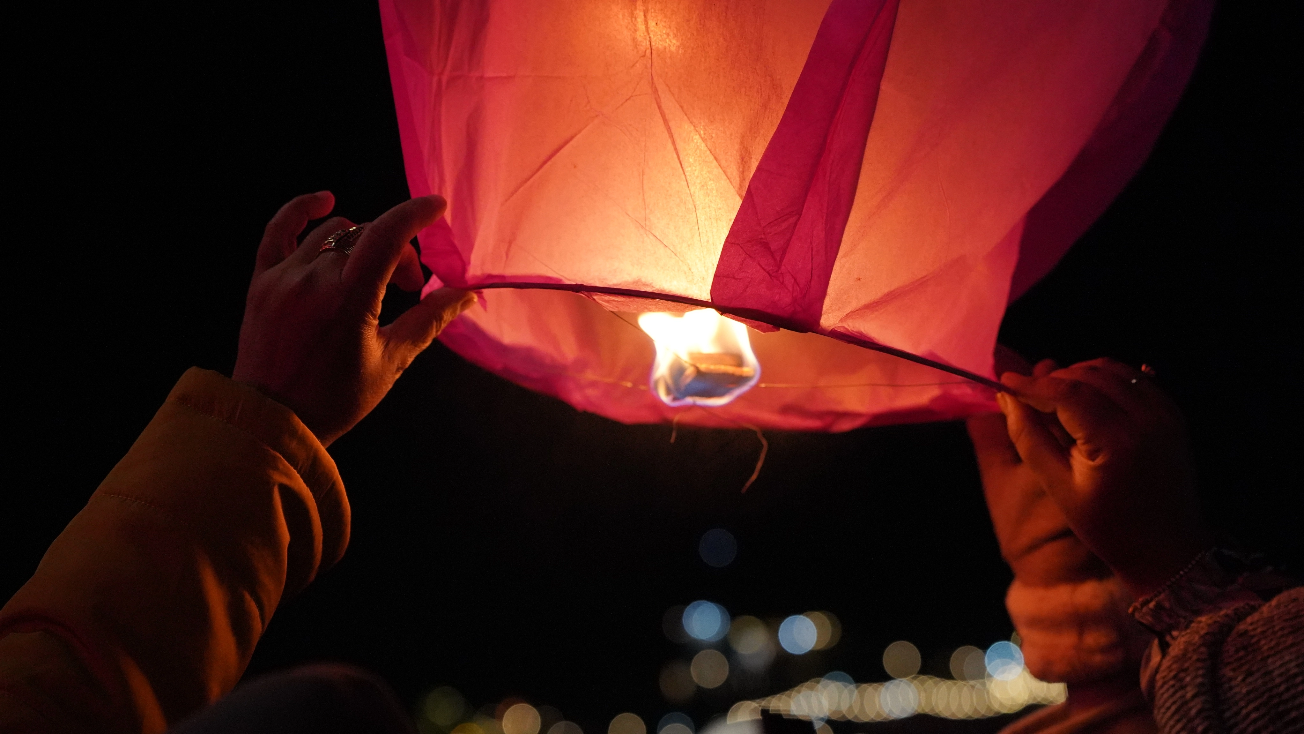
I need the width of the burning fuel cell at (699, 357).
6.3 cm
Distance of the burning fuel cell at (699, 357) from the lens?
67.8 cm
